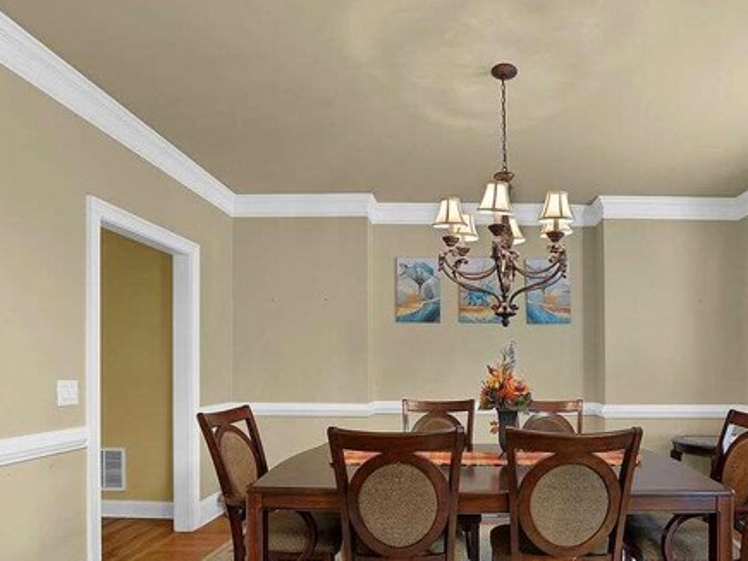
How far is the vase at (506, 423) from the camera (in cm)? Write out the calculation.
Opposite edges: (504, 409), (504, 451)
True size ≈ 20.9 cm
Size in the image = 451 - 409 = 42 px
Focal length ≈ 530 px
Depth = focal length * true size / size in the image = 530 * 20.9 / 42 = 263.7 cm
